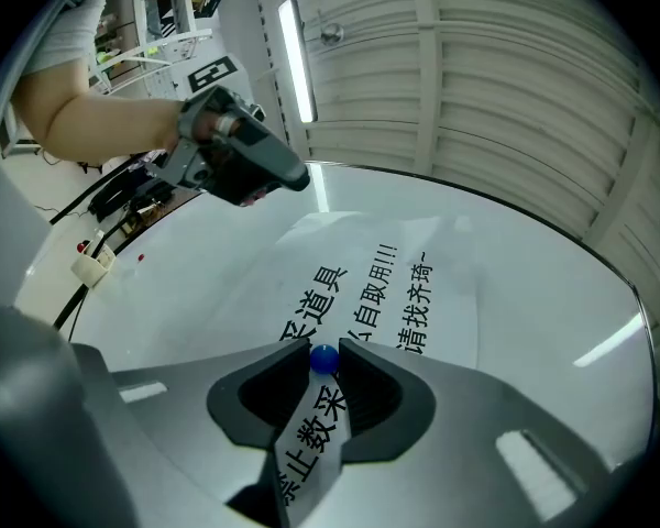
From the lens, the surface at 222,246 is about 211 millimetres away.
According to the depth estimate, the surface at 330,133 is 1580 millimetres from the camera.
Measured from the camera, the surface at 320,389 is 97 millimetres away.
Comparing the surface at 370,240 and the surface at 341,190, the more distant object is the surface at 341,190.
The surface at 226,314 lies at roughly 135 millimetres from the camera.
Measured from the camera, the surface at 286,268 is 164 millimetres away.
